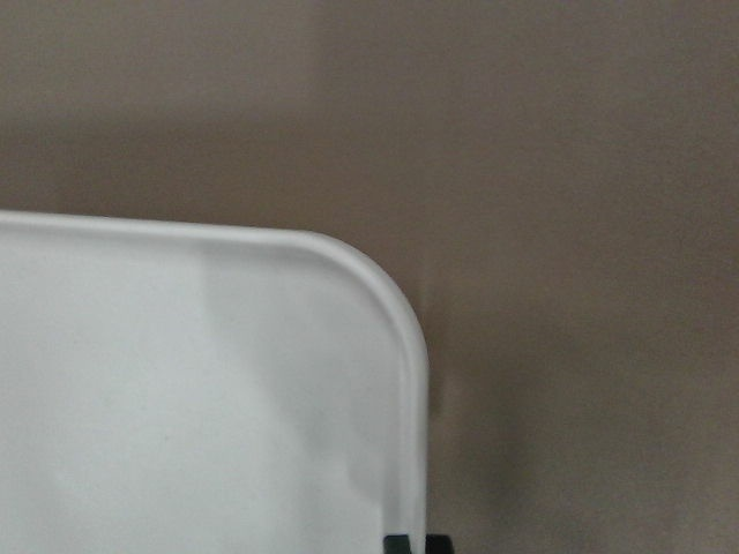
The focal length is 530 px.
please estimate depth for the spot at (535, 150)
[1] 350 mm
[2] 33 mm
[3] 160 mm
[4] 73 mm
[3] 160 mm
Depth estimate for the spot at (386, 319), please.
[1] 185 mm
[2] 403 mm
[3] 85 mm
[1] 185 mm
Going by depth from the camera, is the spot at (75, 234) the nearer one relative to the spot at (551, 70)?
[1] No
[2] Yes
[1] No
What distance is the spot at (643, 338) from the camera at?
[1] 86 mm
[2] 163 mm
[2] 163 mm
